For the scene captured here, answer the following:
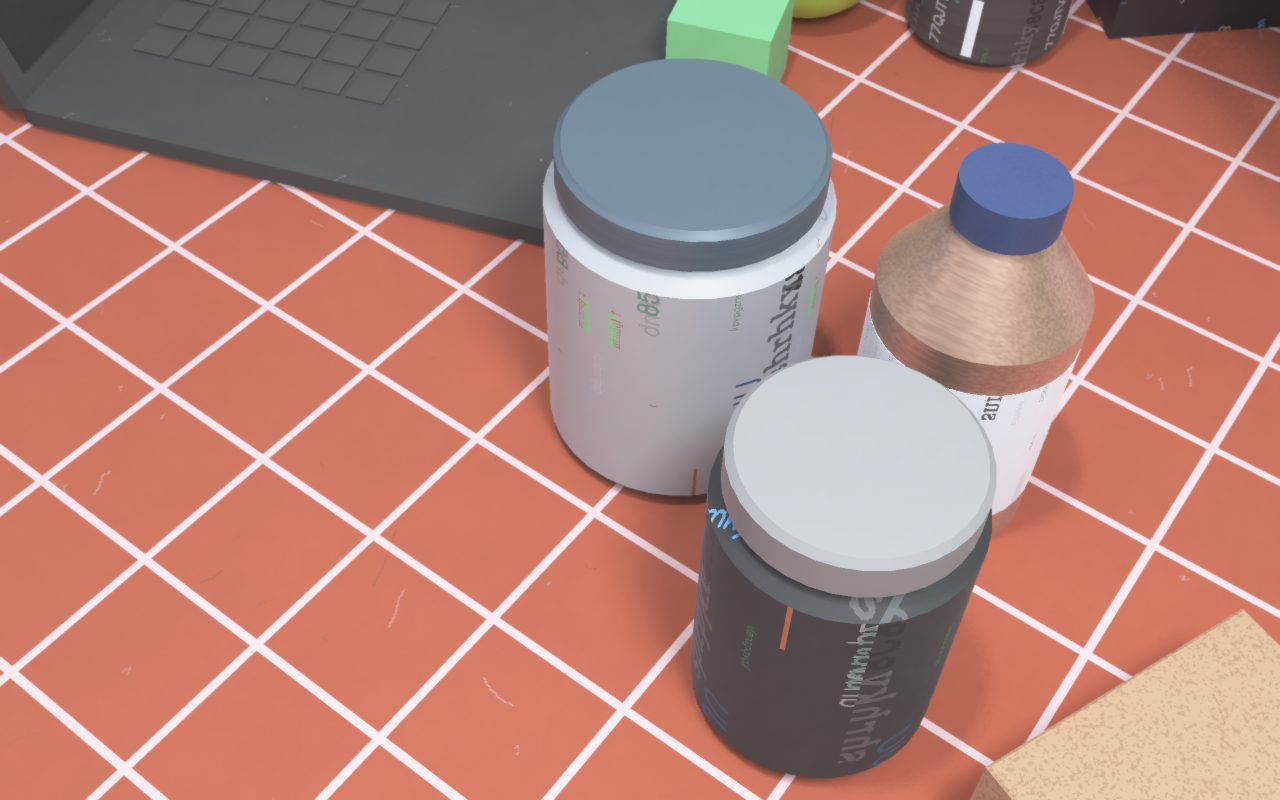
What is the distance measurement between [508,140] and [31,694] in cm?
26.6

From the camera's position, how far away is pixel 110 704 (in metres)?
0.404

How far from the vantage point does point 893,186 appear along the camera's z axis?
55.6 cm

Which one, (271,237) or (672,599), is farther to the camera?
(271,237)

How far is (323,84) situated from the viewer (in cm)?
56.8

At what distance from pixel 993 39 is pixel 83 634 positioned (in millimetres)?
420

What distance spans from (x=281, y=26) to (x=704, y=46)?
18.1 cm

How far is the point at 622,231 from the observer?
1.223 ft

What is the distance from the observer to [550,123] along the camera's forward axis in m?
0.557

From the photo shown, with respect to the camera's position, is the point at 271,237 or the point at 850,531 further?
the point at 271,237

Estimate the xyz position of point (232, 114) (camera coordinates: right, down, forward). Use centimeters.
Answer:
(-16.1, -11.3, 55.6)

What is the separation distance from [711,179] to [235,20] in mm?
302

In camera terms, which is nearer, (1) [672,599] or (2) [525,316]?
(1) [672,599]

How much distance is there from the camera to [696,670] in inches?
15.62

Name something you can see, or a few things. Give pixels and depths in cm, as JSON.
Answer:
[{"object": "bottle", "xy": [990, 303], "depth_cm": 37.4}]

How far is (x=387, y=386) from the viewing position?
0.483 meters

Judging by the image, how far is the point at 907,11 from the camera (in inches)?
24.29

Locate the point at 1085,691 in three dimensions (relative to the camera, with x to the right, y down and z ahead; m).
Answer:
(0.131, 0.086, 0.414)
